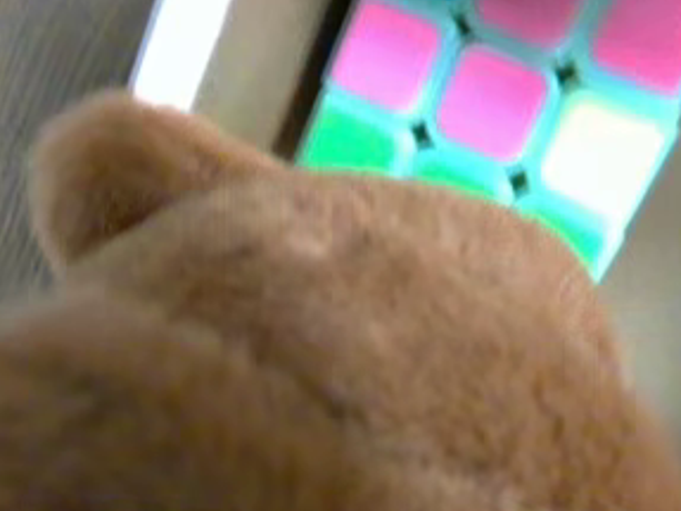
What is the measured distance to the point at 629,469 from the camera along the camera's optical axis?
78 mm

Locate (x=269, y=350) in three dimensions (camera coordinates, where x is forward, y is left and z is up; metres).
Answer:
(0.074, 0.007, -0.009)

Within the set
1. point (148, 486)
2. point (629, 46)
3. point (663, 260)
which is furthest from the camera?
point (663, 260)

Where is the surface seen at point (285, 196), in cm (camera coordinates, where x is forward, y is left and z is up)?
(8.6, 0.6, 0.6)

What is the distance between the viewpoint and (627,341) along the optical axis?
18.8 centimetres

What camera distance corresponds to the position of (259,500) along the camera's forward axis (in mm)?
66

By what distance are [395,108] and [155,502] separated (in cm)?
8.9

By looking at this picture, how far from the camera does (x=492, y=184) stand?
0.14 m

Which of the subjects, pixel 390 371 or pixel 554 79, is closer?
pixel 390 371

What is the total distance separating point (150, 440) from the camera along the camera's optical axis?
2.67 inches

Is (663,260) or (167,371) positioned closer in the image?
(167,371)

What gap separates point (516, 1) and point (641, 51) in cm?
2.2

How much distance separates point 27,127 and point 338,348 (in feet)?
0.59

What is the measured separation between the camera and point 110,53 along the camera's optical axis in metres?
0.21

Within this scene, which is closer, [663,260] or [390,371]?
[390,371]

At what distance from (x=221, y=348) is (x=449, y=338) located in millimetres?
23

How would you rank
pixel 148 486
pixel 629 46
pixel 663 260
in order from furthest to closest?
pixel 663 260, pixel 629 46, pixel 148 486

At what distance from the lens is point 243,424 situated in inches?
2.70

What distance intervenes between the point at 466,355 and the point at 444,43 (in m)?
0.07

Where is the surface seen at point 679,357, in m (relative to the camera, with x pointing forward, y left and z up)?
(0.186, -0.082, -0.025)

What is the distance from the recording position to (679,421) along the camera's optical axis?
18.8 cm

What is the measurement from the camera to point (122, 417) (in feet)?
0.23
